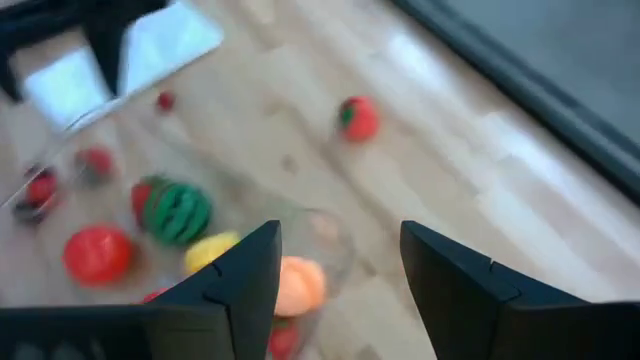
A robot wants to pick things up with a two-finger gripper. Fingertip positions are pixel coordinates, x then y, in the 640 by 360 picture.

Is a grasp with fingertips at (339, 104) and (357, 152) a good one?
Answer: Yes

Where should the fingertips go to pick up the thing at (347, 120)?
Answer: [[328, 121], [383, 130]]

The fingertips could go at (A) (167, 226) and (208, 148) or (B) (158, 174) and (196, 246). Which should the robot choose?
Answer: B

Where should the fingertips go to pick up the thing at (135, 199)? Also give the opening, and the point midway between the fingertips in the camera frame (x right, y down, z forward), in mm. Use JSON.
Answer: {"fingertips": [[166, 257], [171, 173]], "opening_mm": 86, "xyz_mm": [-145, 33, 313]}

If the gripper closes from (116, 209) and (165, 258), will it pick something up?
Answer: No

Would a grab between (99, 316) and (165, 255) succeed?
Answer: No

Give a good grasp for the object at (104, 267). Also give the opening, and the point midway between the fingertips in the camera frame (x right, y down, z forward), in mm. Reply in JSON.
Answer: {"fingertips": [[85, 298], [131, 225]], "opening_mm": 73, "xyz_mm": [-199, 77, 307]}

